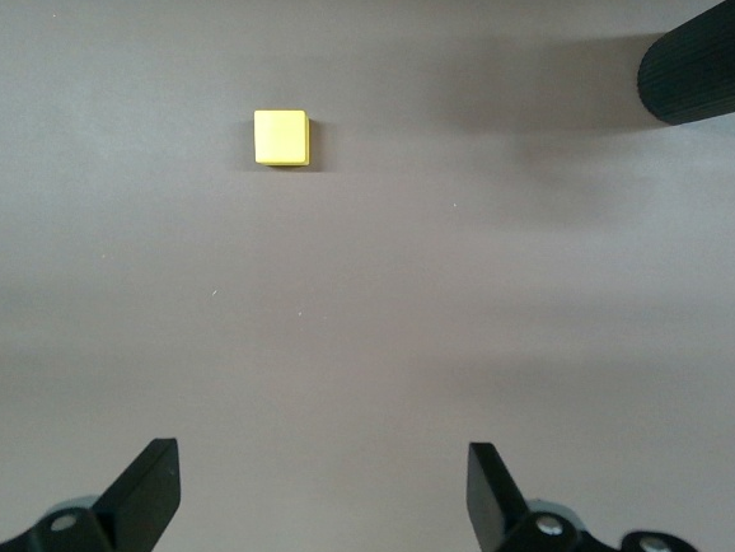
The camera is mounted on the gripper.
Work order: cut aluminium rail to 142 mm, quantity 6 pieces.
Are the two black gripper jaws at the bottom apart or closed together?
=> Apart
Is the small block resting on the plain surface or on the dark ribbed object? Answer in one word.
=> Surface
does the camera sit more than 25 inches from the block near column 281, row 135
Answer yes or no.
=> No
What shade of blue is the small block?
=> It isn't blue, it's yellow
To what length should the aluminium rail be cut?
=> The aluminium rail should be cut to 142 mm.
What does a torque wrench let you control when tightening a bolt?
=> How much torque is applied
